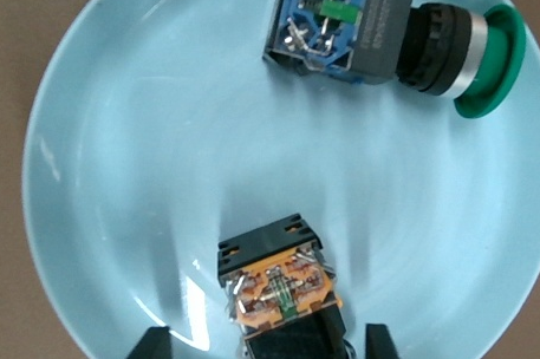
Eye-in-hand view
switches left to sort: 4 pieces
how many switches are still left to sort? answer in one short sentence there are 4 pieces left to sort.
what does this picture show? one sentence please two electrical switch parts sit on a light blue plate, with the dark tips of a gripper at the bottom edge.
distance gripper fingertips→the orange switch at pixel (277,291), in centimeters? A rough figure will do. approx 3 centimeters
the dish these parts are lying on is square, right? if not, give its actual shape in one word round
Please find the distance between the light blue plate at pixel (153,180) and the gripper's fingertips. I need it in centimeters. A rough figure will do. I estimate 7 centimeters.
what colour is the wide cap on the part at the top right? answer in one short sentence the cap is green.
